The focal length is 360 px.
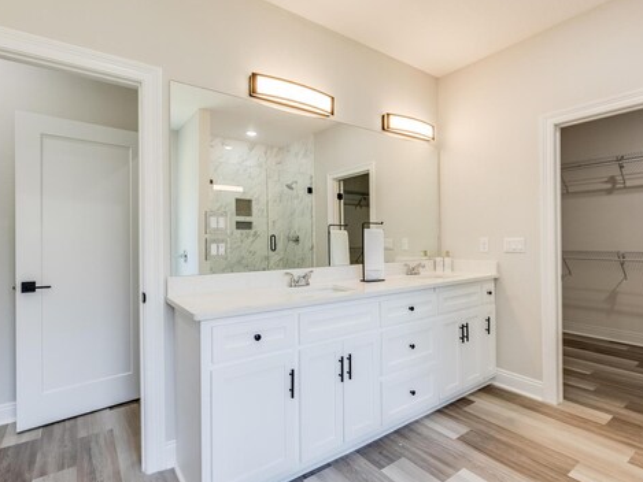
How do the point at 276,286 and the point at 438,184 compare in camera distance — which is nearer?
the point at 276,286

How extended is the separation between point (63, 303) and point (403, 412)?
2253mm

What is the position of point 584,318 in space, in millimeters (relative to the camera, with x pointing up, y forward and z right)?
(-870, 4019, 2975)

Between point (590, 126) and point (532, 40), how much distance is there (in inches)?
75.8

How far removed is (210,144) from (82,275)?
4.32ft

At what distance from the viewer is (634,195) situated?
3.60m

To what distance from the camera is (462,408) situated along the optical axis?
96.2 inches

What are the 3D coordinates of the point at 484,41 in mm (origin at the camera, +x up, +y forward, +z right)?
(1477, 2631, 1210)

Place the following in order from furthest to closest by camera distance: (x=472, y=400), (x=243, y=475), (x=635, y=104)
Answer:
(x=472, y=400) > (x=635, y=104) > (x=243, y=475)

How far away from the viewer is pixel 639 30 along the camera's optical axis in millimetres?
2051

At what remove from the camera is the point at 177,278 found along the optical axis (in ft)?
6.24

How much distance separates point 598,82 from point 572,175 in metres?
2.13

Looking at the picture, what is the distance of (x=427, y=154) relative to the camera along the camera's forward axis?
313 centimetres

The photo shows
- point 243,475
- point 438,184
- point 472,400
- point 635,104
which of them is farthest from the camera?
point 438,184

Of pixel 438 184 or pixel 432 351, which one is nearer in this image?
pixel 432 351

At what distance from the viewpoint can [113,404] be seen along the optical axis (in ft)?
8.47

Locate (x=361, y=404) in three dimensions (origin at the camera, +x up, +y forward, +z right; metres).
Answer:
(-0.87, 1.94, 0.22)

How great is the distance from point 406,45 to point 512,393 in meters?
2.71

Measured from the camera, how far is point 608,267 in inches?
150

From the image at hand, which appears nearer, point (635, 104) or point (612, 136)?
point (635, 104)

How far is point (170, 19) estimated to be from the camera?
6.21ft

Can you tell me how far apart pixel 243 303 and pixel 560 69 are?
2.56 metres

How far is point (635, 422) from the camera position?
2.20m
